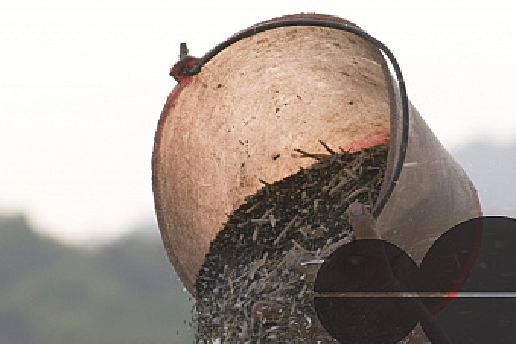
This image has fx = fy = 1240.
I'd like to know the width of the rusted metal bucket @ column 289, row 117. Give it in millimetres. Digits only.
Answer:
279
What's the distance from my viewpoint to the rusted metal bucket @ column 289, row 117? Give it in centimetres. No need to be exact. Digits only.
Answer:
120
